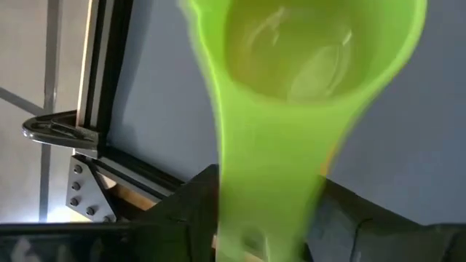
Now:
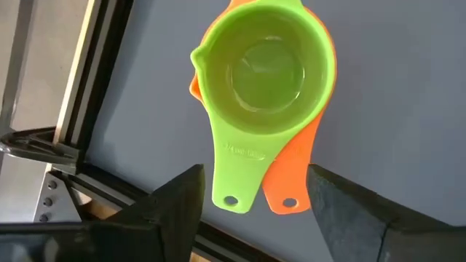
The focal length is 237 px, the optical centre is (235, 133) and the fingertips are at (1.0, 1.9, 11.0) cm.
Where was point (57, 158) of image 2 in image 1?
[79, 142]
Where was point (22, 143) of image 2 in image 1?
[44, 127]
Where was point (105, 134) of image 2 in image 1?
[123, 115]
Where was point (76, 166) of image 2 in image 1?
[97, 149]
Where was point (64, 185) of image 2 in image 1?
[88, 169]
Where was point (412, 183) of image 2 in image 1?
out of view
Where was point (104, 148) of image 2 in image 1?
[124, 131]
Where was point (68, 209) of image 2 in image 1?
[95, 193]
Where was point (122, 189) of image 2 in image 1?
[144, 172]
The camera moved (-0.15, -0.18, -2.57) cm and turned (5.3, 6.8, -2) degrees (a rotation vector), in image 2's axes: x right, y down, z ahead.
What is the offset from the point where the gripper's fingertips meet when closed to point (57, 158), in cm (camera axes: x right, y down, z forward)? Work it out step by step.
In image 1: (79, 142)
Lens distortion: small
Corrected for the turn = (79, 142) rotated by (-5.3, -6.8, 2) degrees = (33, 159)
Shift in x = 33 - 57 = -24 px
Pixels from centre = 33 - 235 = -202 px
Depth = (focal length * move right - pixels from centre * move ahead) / shift = (237 * (-0.15) - (-202) * (-2.57)) / (-24) = (-35.55 - 519.14) / (-24) = -554.69 / (-24) = 23.1 cm
Right of the camera ≈ -17.5 cm
Down from the camera ≈ 2.4 cm
From the fingertips = (right, down, depth) - fingertips = (-17.5, 2.4, 23.1) - (1.0, 1.9, 11.0) = (-18.5, 0.5, 12.1) cm
Between the fingers? no
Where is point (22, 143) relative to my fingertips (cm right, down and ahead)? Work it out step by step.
In image 1: (44, 127)
Lens distortion: small
Corrected for the turn = (44, 127) rotated by (-5.3, -6.8, 2) degrees = (-8, 142)
Shift in x = -8 - 22 = -30 px
Pixels from centre = -8 - 235 = -243 px
Depth = (focal length * move right - pixels from centre * move ahead) / shift = (237 * (-0.15) - (-243) * (-2.57)) / (-30) = (-35.55 - 624.51) / (-30) = -660.06 / (-30) = 22.0 cm
Right of the camera ≈ -20.1 cm
Down from the camera ≈ 0.9 cm
From the fingertips = (right, down, depth) - fingertips = (-20.1, 0.9, 22.0) - (1.0, 1.9, 11.0) = (-21.1, -1.0, 11.0) cm
Between the fingers? no
